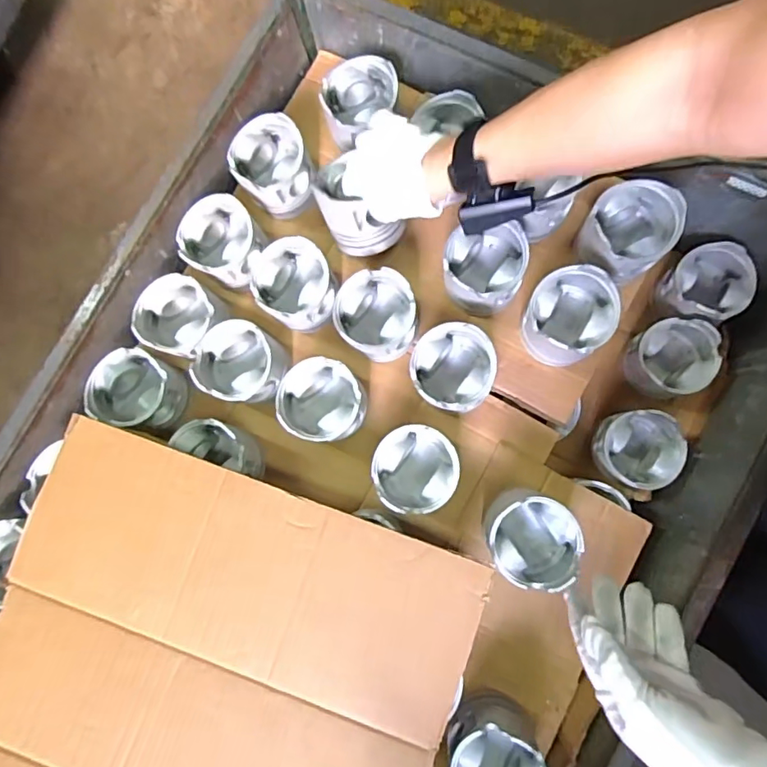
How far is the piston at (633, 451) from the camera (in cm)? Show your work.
Edge pixels: (591, 451), (688, 451)
True size ≈ 12.1 cm
Size in pixels = 688 − 591 = 97 px
Focal length ≈ 520 px
Depth = focal length × true size / size in pixels = 520 × 12.1 / 97 = 64.9 cm
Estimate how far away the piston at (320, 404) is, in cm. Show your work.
Edge pixels: (275, 399), (367, 399)
True size ≈ 10.8 cm
Size in pixels = 367 − 275 = 92 px
Depth = focal length × true size / size in pixels = 520 × 10.8 / 92 = 61.0 cm
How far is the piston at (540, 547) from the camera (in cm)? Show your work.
Edge pixels: (525, 489), (525, 589)
True size ≈ 10.8 cm
Size in pixels = 589 − 489 = 100 px
Depth = focal length × true size / size in pixels = 520 × 10.8 / 100 = 56.2 cm
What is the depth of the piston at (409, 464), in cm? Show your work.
Edge pixels: (415, 424), (415, 515)
True size ≈ 10.3 cm
Size in pixels = 515 − 424 = 91 px
Depth = focal length × true size / size in pixels = 520 × 10.3 / 91 = 58.9 cm
